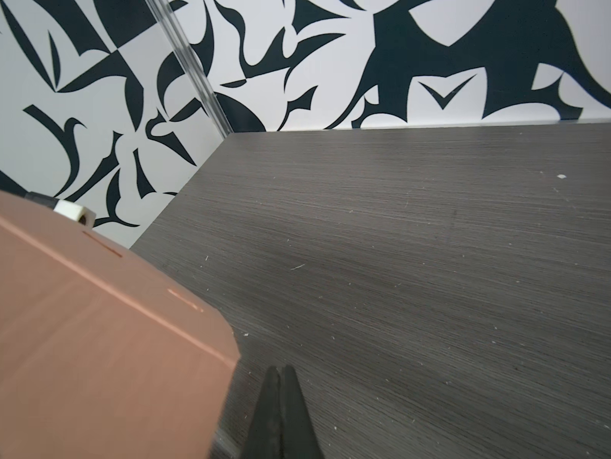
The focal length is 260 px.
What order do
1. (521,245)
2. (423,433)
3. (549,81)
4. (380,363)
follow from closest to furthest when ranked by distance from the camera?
1. (423,433)
2. (380,363)
3. (521,245)
4. (549,81)

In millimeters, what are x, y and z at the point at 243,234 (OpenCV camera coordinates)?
(-119, 9, 475)

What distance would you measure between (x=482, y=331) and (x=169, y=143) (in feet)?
2.49

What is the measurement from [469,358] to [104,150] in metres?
0.75

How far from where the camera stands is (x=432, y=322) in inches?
11.60

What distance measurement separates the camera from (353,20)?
0.47m

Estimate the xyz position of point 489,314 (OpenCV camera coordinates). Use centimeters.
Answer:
(18.9, 8.3, 28.5)

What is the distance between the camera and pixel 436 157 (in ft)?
1.47

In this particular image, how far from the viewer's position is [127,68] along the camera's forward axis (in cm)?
56.6

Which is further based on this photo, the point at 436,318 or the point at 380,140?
the point at 380,140

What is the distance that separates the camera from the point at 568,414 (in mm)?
227

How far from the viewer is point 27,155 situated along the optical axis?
0.45 m

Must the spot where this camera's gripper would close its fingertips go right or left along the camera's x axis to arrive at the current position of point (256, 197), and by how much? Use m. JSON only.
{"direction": "left", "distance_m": 0.095}

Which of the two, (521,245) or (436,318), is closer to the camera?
(436,318)

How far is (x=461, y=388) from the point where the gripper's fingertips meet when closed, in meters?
0.24

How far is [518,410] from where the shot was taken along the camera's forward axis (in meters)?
0.23

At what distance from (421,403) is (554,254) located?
0.689 feet

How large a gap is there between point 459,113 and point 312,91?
0.30 m

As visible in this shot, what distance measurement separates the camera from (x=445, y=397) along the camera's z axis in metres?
0.25

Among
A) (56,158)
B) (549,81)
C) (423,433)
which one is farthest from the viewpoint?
(56,158)

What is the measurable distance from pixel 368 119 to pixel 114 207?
2.068 feet

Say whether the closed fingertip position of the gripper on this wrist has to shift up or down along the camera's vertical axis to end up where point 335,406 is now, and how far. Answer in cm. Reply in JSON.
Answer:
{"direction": "down", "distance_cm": 12.2}

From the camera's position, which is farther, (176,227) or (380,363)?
(176,227)

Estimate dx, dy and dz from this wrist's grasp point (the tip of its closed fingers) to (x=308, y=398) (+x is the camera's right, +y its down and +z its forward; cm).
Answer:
(1.2, 12.2, 18.7)

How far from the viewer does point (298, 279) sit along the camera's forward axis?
1.241 ft

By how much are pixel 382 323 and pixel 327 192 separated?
23.8 cm

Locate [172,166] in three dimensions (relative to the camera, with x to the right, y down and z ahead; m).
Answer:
(-0.380, -0.166, 0.695)
